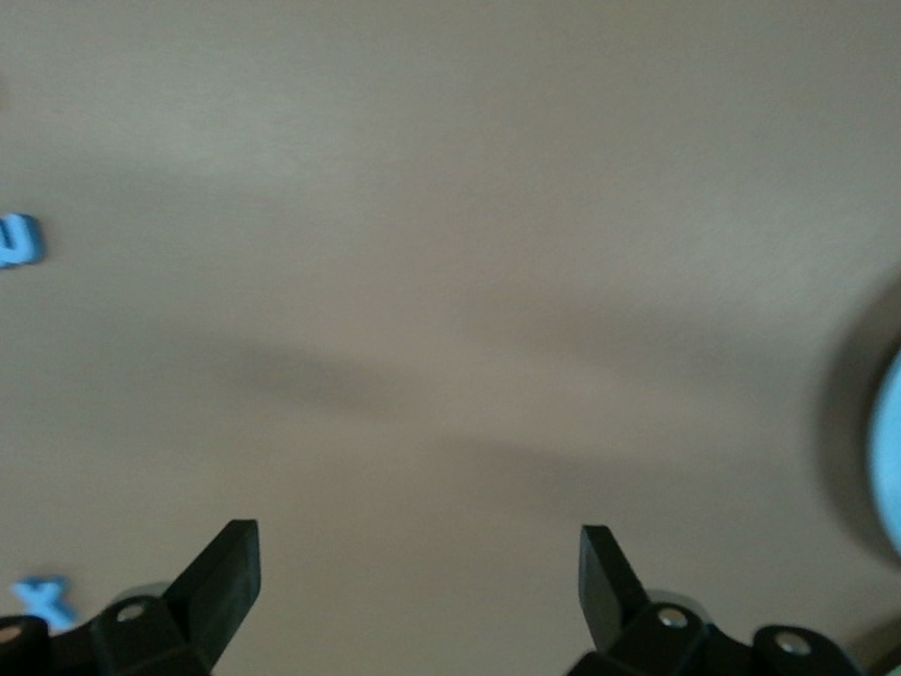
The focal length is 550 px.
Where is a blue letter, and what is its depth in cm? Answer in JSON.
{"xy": [16, 238], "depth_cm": 27.7}
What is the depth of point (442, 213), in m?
0.272
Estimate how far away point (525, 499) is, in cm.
29.9
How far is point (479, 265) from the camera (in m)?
0.276
